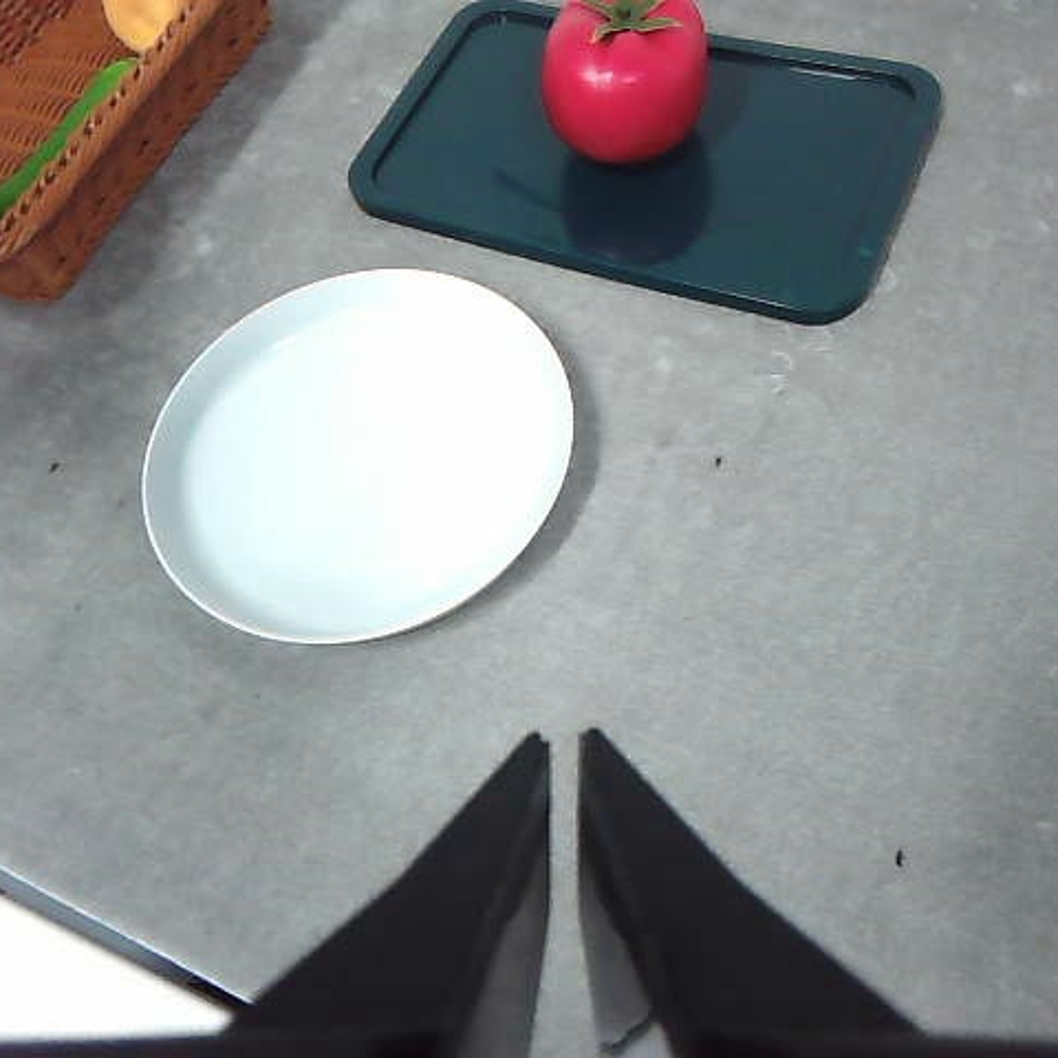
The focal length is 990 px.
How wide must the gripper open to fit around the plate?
~18.7cm.

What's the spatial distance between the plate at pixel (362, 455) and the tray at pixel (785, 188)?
~23.4cm.

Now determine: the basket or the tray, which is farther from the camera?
The basket.

